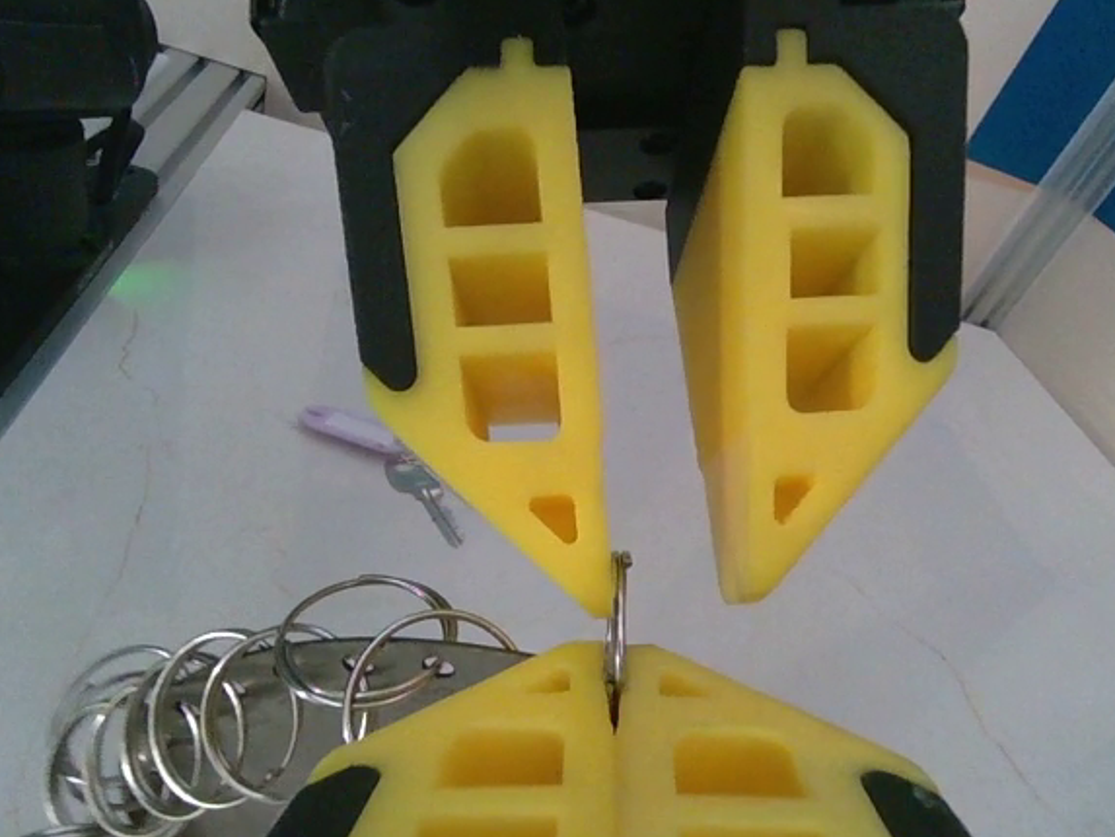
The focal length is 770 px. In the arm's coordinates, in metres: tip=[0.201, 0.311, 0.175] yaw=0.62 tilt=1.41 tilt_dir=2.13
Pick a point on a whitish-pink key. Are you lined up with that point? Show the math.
Whitish-pink key: pixel (359, 429)
Where the gripper would land if it went straight down: below the image
Error right in the image ≈ -0.061 m
Error up in the image ≈ 0.209 m
Image right, in the arm's axes = (cos(yaw), sin(yaw)) = (cos(0.62), sin(0.62)) = (0.814, 0.581)
Image up, in the arm's axes = (-sin(yaw), cos(yaw)) = (-0.581, 0.814)
Move = error right × image right + error up × image up = -0.061 × (0.814, 0.581) + 0.209 × (-0.581, 0.814) = (-0.171, 0.135) m
Goal = tip + move = (0.201, 0.311) + (-0.171, 0.135) = (0.030, 0.446) m
Length of the move = √((-0.171)² + 0.135²) = 0.218 m
Lined up (within 0.02 m)? 0.218 ≥ 0.02, so no
